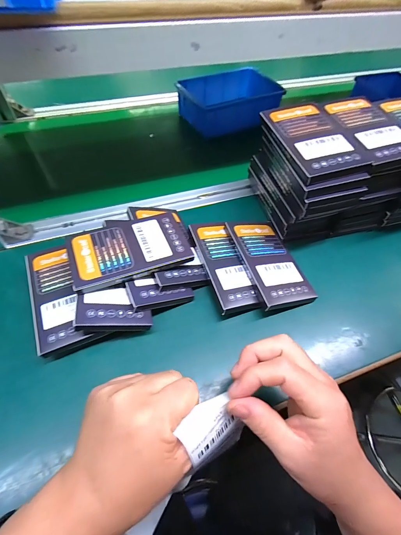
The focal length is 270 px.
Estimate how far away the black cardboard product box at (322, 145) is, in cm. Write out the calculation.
Edges: (261, 113), (369, 168)
Actual size ≈ 14.7 cm
Apparent size = √((369 − 261)² + (168 − 113)²) = 121 px
Depth = focal length × actual size ÷ apparent size = 270 × 14.7 ÷ 121 = 32.8 cm
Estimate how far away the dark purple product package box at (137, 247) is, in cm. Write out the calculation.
Edges: (69, 265), (183, 230)
Actual size ≈ 13.9 cm
Apparent size = √((183 − 69)² + (265 − 230)²) = 119 px
Depth = focal length × actual size ÷ apparent size = 270 × 13.9 ÷ 119 = 31.5 cm
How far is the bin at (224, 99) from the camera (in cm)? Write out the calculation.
Edges: (178, 111), (285, 91)
Actual size ≈ 22.9 cm
Apparent size = √((285 − 178)² + (111 − 91)²) = 109 px
Depth = focal length × actual size ÷ apparent size = 270 × 22.9 ÷ 109 = 56.7 cm
